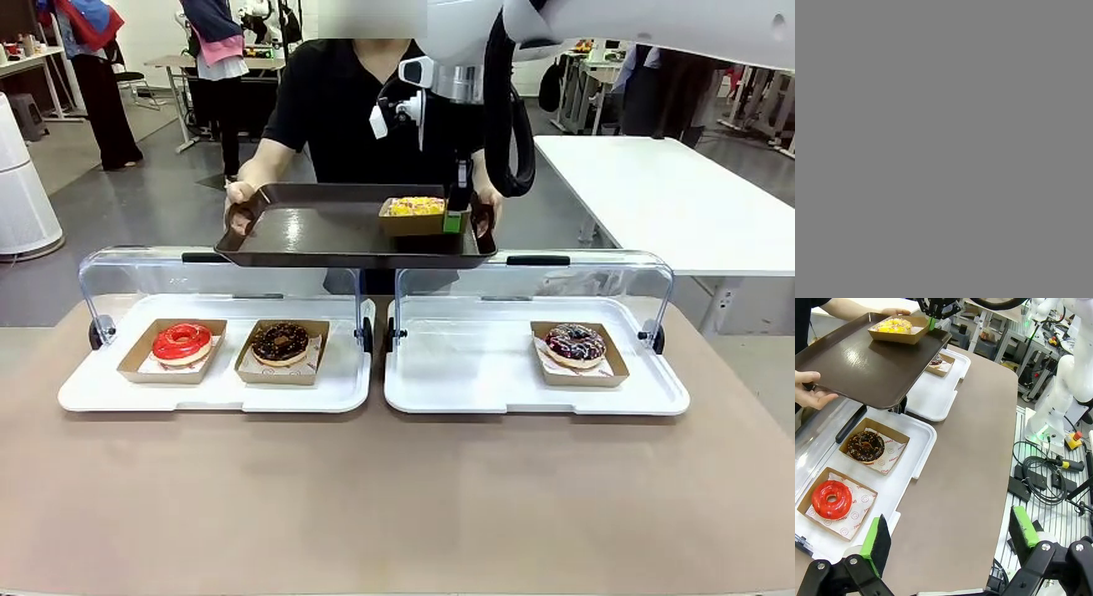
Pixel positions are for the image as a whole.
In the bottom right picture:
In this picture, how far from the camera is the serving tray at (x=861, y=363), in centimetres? 46.5 centimetres
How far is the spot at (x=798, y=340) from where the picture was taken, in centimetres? 50.0 centimetres
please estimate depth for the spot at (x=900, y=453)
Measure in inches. 22.9 inches
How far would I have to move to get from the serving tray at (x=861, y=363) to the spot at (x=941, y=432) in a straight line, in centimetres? 31.7 centimetres
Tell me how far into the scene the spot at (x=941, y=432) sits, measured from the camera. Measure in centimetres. 68.1 centimetres
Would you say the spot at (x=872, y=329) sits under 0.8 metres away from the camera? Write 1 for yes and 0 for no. 1
